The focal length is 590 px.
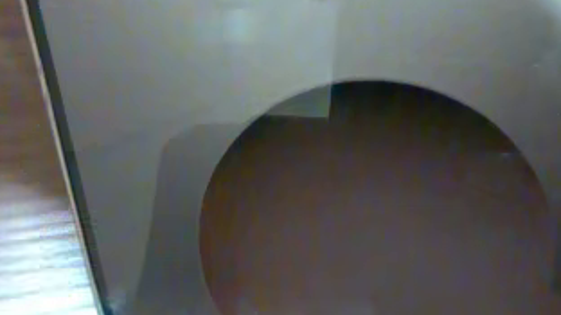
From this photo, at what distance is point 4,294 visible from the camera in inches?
5.33

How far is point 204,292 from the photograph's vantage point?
0.273 feet

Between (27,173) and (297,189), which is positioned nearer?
(297,189)

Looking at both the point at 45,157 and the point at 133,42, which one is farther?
the point at 45,157

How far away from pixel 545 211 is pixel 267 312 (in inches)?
1.59

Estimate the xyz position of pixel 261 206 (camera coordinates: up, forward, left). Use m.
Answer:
(-0.006, 0.078, 0.002)

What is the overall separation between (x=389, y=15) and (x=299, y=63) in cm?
1.2

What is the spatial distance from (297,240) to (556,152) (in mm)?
35

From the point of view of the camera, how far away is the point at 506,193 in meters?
0.071

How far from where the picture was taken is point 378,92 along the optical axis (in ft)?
0.233

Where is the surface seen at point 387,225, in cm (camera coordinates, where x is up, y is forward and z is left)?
(-0.9, 7.5, -1.4)

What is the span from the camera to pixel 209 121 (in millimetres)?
77

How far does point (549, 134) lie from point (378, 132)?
0.069 feet

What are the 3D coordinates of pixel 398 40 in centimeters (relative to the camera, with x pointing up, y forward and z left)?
(1.4, 6.9, -1.4)

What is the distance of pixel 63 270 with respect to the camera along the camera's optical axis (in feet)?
0.456

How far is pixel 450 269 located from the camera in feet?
0.246

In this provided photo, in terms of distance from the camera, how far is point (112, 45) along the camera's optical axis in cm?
7.6

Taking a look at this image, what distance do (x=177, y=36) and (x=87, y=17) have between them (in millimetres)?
11

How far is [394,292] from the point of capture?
3.06 inches

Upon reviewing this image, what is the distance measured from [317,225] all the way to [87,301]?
8.4 centimetres

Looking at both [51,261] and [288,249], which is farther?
[51,261]
